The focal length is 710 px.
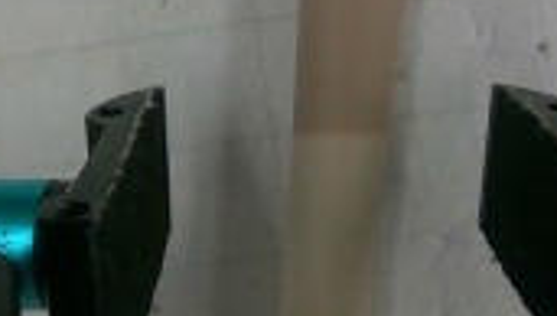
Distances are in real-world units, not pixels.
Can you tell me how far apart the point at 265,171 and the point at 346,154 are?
17 mm

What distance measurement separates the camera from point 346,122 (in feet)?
0.350

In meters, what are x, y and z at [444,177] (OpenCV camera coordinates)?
(0.027, 0.003, 0.117)

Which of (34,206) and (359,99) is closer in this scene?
(34,206)

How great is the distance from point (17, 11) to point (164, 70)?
1.11 inches

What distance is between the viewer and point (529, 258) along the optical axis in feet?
0.282

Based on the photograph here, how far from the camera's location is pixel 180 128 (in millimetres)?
119

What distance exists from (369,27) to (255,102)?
0.024m

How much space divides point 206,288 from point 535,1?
0.072m

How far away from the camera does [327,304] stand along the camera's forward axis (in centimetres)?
10.9

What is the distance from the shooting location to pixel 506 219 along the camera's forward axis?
9.0 centimetres

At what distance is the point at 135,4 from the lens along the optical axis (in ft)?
0.395

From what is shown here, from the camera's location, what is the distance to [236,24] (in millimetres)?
120

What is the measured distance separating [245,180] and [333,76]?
0.96 inches

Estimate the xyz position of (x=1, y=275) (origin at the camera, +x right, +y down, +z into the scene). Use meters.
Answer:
(-0.025, 0.011, 0.065)

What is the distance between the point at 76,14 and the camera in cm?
12.1

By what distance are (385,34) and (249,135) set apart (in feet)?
0.093

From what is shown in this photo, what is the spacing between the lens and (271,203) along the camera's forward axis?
118 millimetres

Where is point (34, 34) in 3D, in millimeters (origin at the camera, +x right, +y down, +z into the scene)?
(-43, -22, 121)

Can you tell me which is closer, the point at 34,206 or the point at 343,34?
the point at 34,206
